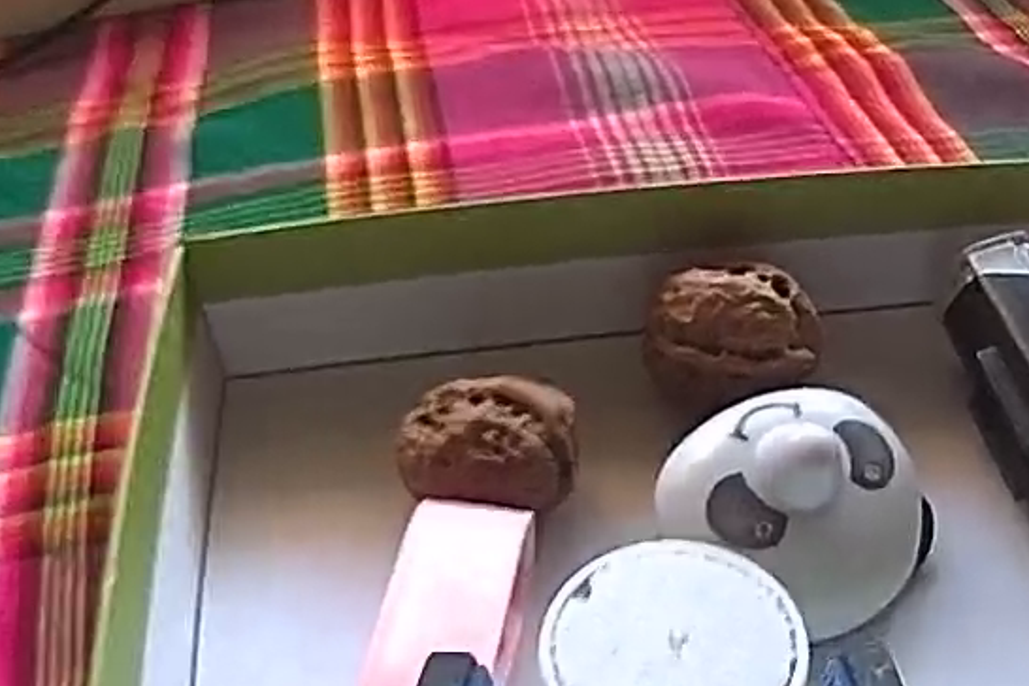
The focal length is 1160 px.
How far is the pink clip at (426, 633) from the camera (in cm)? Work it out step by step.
True size ~ 2.0 cm
Edges: (378, 618), (512, 660)
Size in the image = sqrt((512 - 378)**2 + (660 - 618)**2) = 140 px
Depth = focal length * true size / size in the image = 1160 * 2.0 / 140 = 16.6 cm
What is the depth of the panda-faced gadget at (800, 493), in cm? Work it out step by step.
True size ~ 4.2 cm
Edges: (703, 425), (912, 573)
Size in the image = sqrt((912 - 703)**2 + (573 - 425)**2) = 256 px
Depth = focal length * true size / size in the image = 1160 * 4.2 / 256 = 19.0 cm
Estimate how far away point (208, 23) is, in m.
0.336
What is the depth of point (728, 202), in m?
0.213
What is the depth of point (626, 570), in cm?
15.3
